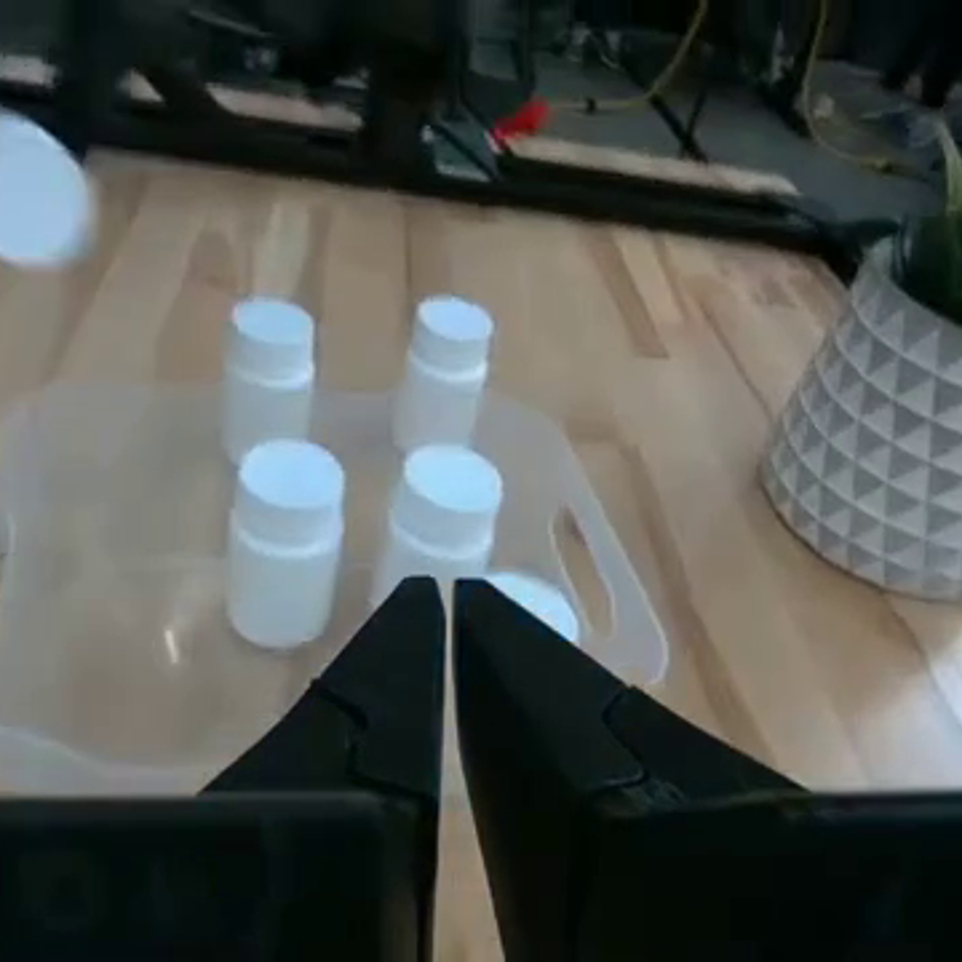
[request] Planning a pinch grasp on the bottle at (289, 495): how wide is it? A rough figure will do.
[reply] 4cm
